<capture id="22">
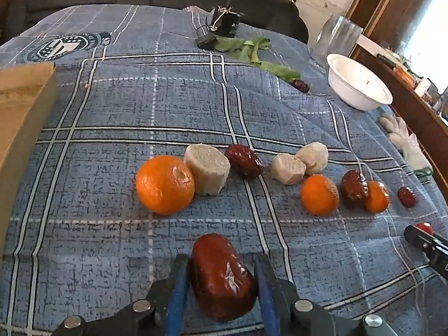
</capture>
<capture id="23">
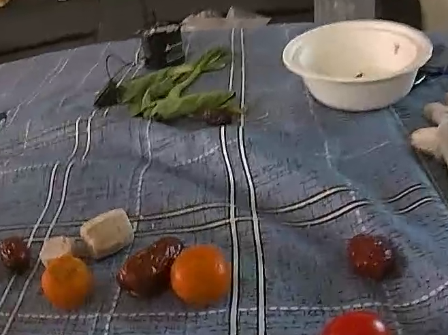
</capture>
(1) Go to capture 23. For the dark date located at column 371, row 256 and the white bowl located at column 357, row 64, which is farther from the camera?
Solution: The white bowl
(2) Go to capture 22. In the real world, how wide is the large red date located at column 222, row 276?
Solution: 0.028 m
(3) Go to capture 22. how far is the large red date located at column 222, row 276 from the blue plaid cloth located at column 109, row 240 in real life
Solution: 0.068 m
